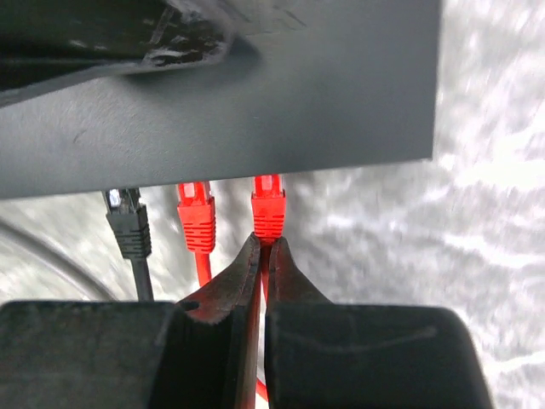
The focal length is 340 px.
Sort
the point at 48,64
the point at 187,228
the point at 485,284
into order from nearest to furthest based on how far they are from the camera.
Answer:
the point at 48,64, the point at 187,228, the point at 485,284

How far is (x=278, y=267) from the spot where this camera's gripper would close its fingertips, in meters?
0.04

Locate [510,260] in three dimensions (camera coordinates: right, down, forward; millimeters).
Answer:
(109, 27, 157)

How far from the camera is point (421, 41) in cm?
10.2

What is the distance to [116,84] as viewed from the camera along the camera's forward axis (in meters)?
0.10

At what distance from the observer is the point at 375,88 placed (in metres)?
0.11

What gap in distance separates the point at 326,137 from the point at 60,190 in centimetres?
9.1

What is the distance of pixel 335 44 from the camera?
0.10 metres

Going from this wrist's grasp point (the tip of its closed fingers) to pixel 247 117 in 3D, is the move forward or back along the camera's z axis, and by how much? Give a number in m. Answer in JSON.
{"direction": "back", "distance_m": 0.045}

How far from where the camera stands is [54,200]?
16.8 cm

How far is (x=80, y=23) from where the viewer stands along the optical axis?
55 mm

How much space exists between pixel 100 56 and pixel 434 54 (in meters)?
0.09

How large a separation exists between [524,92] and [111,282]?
0.21 metres

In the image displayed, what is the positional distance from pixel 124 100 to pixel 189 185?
0.04m

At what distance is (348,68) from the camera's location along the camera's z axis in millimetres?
103

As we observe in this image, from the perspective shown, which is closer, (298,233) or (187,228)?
(187,228)

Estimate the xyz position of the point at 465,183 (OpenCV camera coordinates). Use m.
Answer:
(0.083, -0.008, 0.147)

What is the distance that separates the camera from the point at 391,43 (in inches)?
3.98

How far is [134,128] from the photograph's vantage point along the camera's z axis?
0.10m

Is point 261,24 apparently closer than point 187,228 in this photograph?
Yes

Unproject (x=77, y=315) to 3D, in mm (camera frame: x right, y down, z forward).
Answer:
(-20, 11, 34)

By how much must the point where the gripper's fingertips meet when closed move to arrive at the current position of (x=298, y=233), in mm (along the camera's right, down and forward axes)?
(15, -3, 13)

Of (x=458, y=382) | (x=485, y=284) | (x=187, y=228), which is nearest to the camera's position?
(x=458, y=382)

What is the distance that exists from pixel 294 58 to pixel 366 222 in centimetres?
8.6

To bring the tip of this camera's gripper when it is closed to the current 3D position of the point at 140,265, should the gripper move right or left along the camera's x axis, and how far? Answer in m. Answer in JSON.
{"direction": "left", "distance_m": 0.052}

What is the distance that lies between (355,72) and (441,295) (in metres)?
0.12
